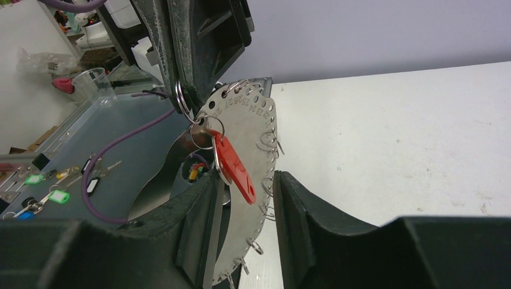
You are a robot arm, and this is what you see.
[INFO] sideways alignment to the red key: left by 0.4 inches
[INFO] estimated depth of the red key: 5.3 inches
